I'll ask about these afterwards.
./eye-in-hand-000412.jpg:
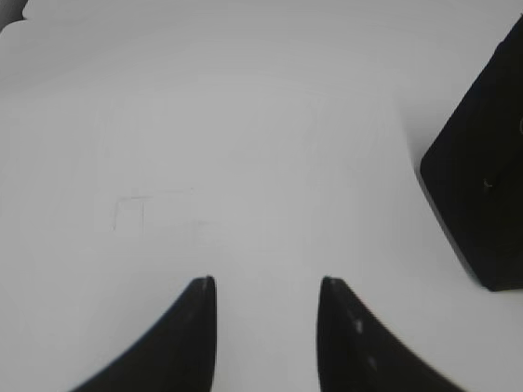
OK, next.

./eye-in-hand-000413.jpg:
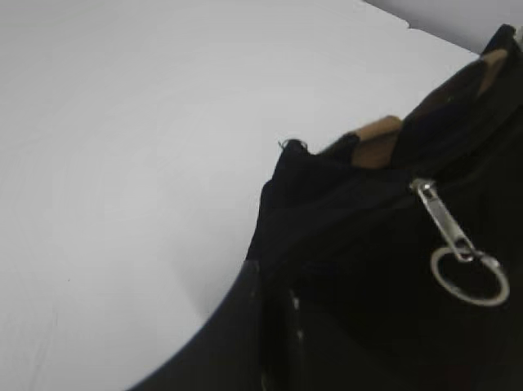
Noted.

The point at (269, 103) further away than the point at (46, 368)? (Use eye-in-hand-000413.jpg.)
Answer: Yep
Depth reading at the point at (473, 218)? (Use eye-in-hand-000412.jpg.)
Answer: 0.332 m
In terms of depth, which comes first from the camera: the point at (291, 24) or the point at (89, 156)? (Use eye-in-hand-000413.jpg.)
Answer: The point at (89, 156)
